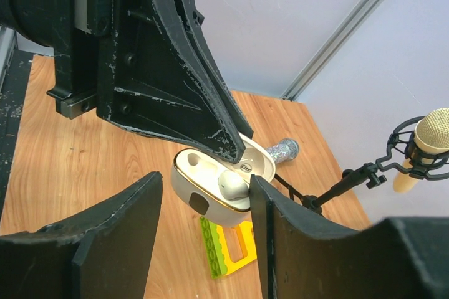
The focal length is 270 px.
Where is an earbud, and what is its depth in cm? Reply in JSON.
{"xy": [234, 187], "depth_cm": 14.2}
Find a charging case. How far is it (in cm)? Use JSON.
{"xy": [197, 169], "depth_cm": 15.0}
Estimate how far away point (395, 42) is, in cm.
60.1
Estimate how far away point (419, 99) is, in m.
0.56
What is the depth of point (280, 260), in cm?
8.0
